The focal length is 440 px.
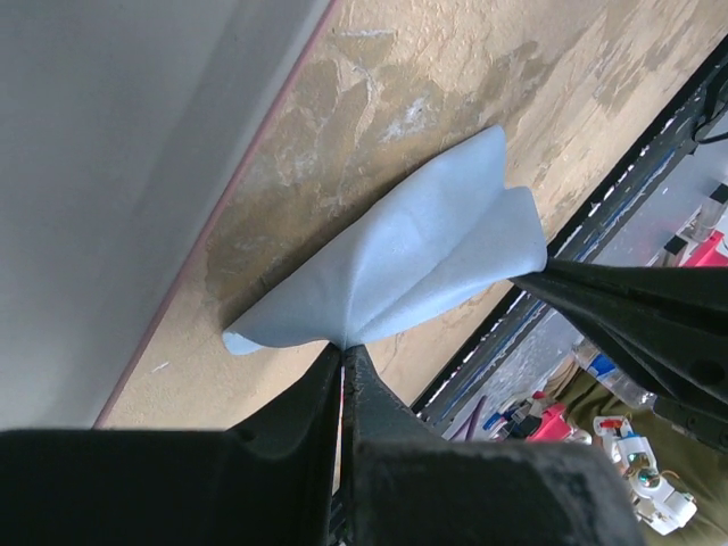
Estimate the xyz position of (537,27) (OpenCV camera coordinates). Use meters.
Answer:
(0.064, -0.095, 0.168)

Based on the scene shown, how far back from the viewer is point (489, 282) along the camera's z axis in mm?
167

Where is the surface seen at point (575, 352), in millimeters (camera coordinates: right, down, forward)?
(357, 130, 765)

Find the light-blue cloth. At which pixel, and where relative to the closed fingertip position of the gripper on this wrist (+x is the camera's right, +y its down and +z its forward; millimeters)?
[421,256], offset (27, -32, 12)

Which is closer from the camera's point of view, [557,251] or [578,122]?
[578,122]

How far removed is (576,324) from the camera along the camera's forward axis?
0.640 ft

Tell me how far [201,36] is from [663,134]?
395 mm

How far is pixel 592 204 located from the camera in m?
0.371

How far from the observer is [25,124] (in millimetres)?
83

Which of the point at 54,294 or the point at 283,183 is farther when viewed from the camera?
the point at 283,183

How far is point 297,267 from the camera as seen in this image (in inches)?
6.47

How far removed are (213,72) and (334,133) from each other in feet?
0.142

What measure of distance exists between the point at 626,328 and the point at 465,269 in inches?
2.32

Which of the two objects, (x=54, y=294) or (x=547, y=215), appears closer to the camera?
(x=54, y=294)

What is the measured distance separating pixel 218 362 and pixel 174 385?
1.7 centimetres

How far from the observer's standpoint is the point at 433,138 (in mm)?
169

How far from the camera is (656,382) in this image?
0.182 m

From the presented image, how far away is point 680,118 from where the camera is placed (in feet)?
1.201
